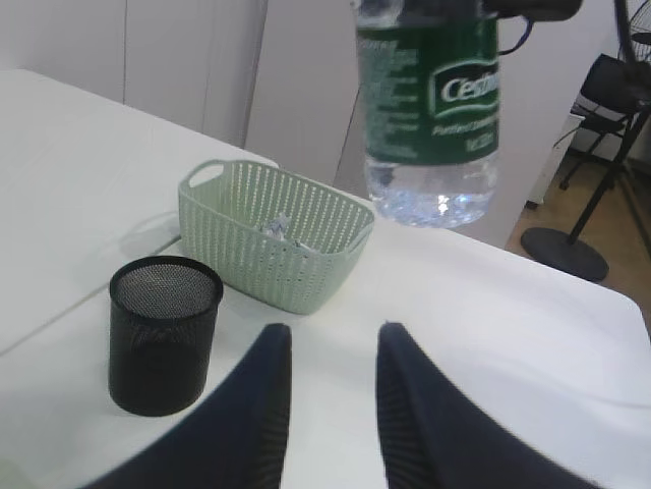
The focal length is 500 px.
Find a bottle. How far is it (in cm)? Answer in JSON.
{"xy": [429, 113], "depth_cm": 20.0}
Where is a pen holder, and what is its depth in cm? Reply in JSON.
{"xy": [164, 330], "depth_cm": 37.4}
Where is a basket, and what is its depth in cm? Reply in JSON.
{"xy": [276, 246], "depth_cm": 51.8}
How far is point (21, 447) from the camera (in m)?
0.360
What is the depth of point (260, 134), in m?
2.054
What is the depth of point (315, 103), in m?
1.986
